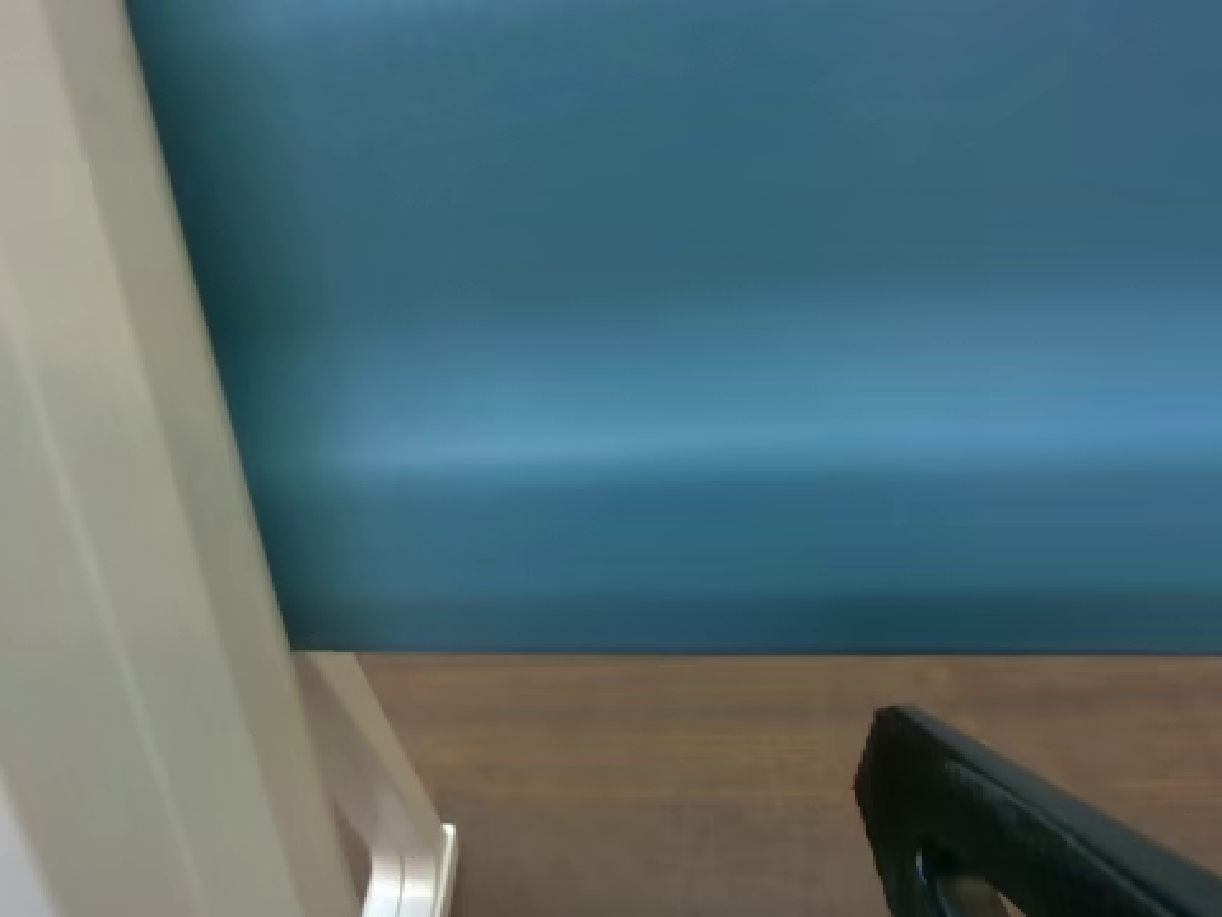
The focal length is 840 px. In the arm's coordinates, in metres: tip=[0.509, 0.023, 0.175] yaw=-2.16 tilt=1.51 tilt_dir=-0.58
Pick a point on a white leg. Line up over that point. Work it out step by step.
White leg: pixel (16, 510)
Where the gripper would land: (494, 719)
Error right in the image ≈ -0.023 m
Error up in the image ≈ -0.027 m (measured parallel to the ground, though from here the point appears above the landing spot)
Image right, in the arm's axes = (cos(yaw), sin(yaw)) = (cos(-2.16), sin(-2.16)) = (-0.556, -0.831)
Image up, in the arm's axes = (-sin(yaw), cos(yaw)) = (0.831, -0.556)
Move = error right · image right + error up · image up = -0.023 · (-0.556, -0.831) + (-0.027) · (0.831, -0.556) = (-0.010, 0.034) m
New position = tip + move = (0.509, 0.023) + (-0.010, 0.034) = (0.499, 0.057) m
Length of the move = √((-0.010)² + 0.034²) = 0.035 m
Lined up to begin with (within 0.02 m)? 0.035 ≥ 0.02, so no
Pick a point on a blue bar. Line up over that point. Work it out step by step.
Blue bar: pixel (752, 304)
Where the gripper would land: (494, 719)
Error right in the image ≈ 0.027 m
Error up in the image ≈ -0.003 m
Image right, in the arm's axes = (cos(yaw), sin(yaw)) = (cos(-2.16), sin(-2.16)) = (-0.556, -0.831)
Image up, in the arm's axes = (-sin(yaw), cos(yaw)) = (0.831, -0.556)
Move = error right · image right + error up · image up = 0.027 · (-0.556, -0.831) + (-0.003) · (0.831, -0.556) = (-0.018, -0.021) m
New position = tip + move = (0.509, 0.023) + (-0.018, -0.021) = (0.491, 0.002) m
Length of the move = √((-0.018)² + (-0.021)²) = 0.028 m
Lined up to begin with (within 0.02 m)? 0.028 ≥ 0.02, so no
